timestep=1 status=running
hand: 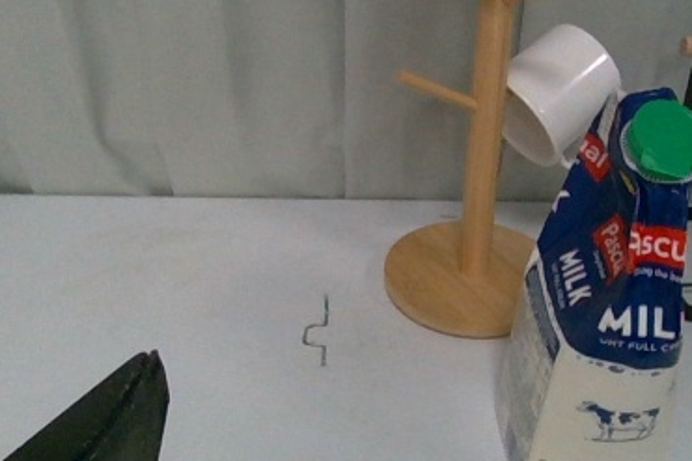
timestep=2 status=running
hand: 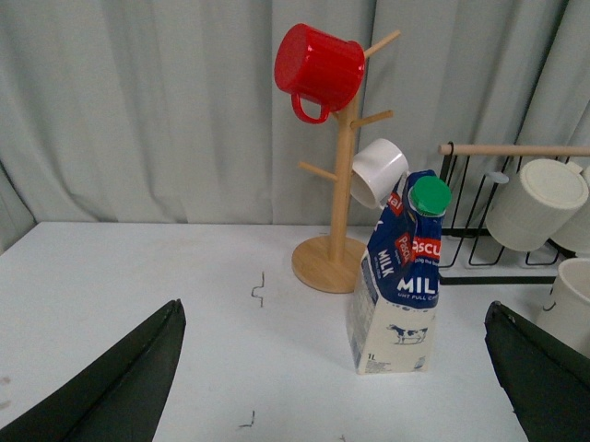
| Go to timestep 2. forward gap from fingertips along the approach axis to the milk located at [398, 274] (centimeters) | 17 |
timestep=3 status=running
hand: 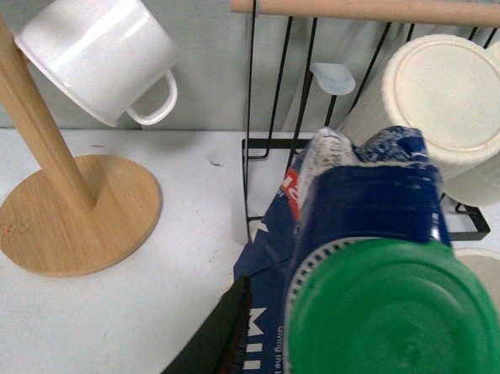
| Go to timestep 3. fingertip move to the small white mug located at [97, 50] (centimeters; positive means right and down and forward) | -10, -5, +12 |
